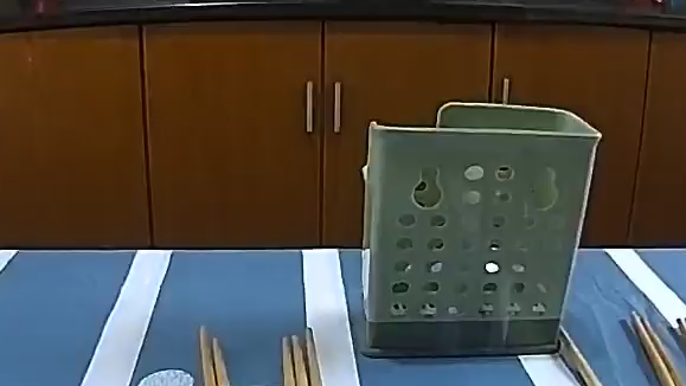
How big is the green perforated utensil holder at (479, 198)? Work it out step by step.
Actual size ~ 15.5 cm
Opposite edges: (480, 354), (483, 104)
Apparent size = sqrt((483 - 480)**2 + (354 - 104)**2) = 250 px
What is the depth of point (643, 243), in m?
1.708
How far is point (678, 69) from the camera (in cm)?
154.4
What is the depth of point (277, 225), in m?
1.635
